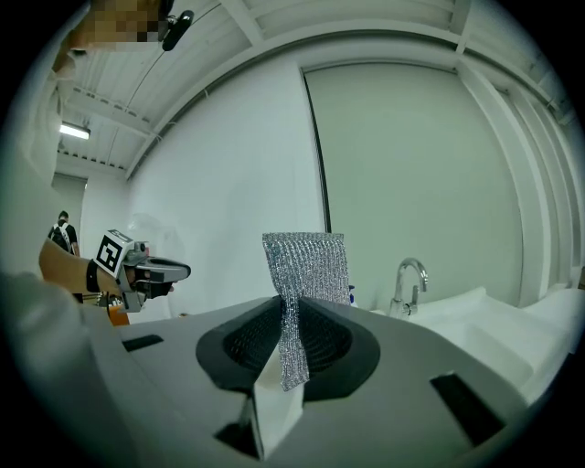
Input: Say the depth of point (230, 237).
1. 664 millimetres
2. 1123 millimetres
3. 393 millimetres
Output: 1.
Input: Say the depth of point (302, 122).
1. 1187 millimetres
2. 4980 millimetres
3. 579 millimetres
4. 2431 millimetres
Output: 3.
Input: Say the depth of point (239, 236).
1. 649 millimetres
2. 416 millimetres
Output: 1.
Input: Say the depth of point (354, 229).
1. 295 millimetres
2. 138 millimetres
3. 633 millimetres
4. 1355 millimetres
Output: 3.
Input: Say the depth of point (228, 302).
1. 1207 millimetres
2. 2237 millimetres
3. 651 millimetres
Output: 3.
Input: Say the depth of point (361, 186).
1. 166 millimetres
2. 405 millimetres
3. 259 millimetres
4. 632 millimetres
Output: 4.
